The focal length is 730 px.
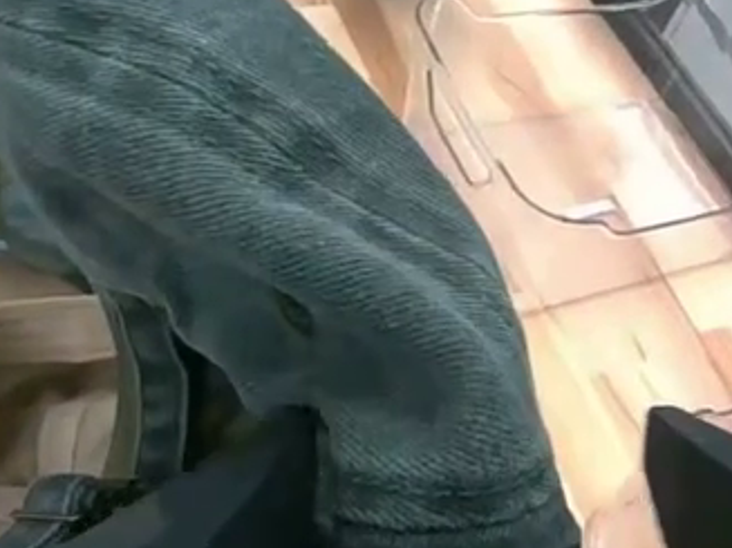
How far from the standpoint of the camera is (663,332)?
0.438m

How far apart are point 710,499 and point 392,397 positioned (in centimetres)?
4.3

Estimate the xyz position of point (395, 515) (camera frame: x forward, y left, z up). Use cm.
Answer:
(9.8, -0.4, -3.3)

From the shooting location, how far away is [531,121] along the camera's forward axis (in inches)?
20.53

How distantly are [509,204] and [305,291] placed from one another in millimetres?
392

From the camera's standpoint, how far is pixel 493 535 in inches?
3.89

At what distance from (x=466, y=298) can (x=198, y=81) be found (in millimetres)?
48

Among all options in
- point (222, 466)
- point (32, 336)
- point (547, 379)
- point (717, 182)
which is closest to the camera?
point (222, 466)

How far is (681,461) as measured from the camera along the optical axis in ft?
0.293

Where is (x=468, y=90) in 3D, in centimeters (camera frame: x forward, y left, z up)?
(52.8, -7.5, 13.2)

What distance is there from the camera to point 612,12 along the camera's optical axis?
23.71 inches

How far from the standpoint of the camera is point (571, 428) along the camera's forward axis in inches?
15.41

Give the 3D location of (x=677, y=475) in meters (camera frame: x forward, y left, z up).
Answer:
(0.091, -0.041, -0.026)

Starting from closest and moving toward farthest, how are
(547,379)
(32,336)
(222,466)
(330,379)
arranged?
(222,466)
(330,379)
(32,336)
(547,379)

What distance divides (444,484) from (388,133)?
52mm

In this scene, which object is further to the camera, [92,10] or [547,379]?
[547,379]

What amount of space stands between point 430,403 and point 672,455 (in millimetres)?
33

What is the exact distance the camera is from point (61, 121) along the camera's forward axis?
105 mm

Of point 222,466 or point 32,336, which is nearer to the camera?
point 222,466

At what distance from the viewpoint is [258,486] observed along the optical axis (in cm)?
7.8

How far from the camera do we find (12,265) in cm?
39.2

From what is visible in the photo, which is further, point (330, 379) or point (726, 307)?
point (726, 307)

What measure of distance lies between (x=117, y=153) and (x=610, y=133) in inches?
19.09
